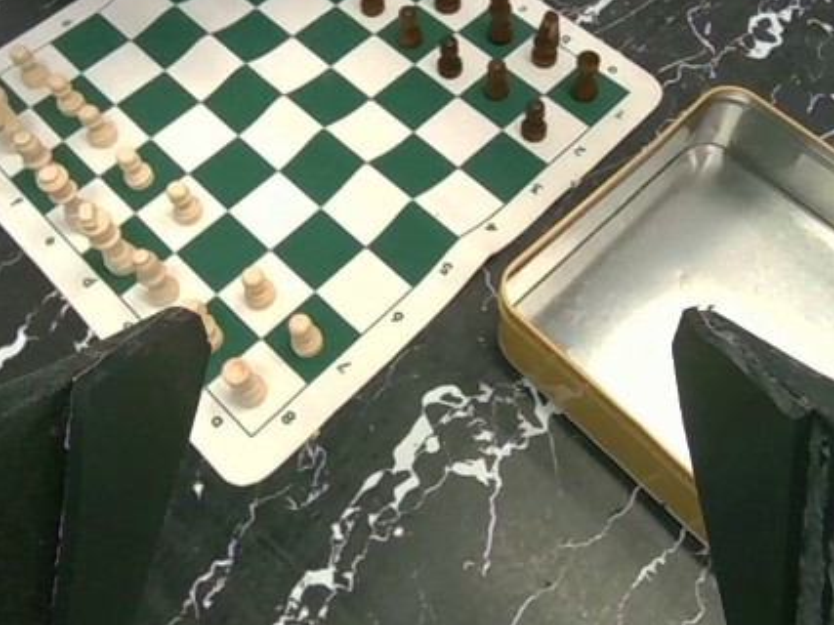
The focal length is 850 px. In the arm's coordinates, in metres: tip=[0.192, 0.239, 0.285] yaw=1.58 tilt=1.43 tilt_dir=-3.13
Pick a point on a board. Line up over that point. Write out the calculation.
Board: pixel (370, 178)
Going straight down, the gripper lands at: (477, 588)
Error right in the picture ≈ -0.059 m
Error up in the picture ≈ 0.219 m
Picture right, in the arm's axes = (cos(yaw), sin(yaw)) = (cos(1.58), sin(1.58)) = (-0.009, 1.000)
Picture up, in the arm's axes = (-sin(yaw), cos(yaw)) = (-1.000, -0.009)
Move = error right × picture right + error up × picture up = -0.059 × (-0.009, 1.000) + 0.219 × (-1.000, -0.009) = (-0.218, -0.061) m
Target = tip + move = (0.192, 0.239) + (-0.218, -0.061) = (-0.026, 0.178) m
Length of the move = √((-0.218)² + (-0.061)²) = 0.226 m
Lined up before moving (within 0.02 m)? 0.226 ≥ 0.02, so no
